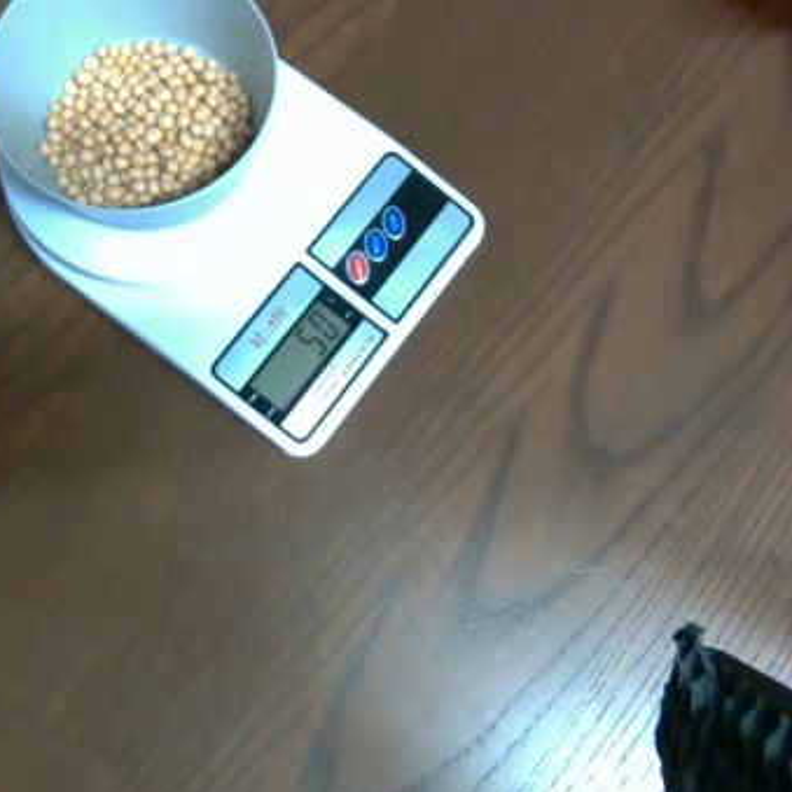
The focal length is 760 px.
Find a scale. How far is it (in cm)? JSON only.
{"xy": [274, 293], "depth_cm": 35.6}
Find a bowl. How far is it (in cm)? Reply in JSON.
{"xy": [19, 66], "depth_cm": 31.9}
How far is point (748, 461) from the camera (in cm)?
37.3
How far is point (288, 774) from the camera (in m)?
0.34
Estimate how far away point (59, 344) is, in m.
0.37
